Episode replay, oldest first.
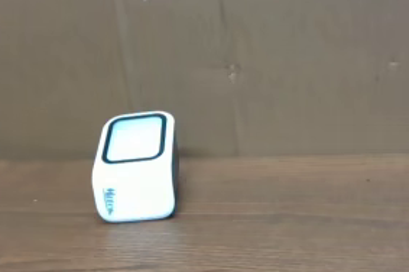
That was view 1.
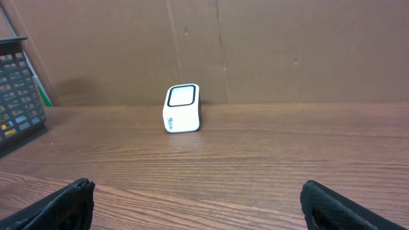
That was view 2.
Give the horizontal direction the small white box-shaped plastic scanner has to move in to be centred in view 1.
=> right
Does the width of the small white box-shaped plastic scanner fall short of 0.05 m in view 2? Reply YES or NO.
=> NO
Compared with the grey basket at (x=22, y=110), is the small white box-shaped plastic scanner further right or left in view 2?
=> right
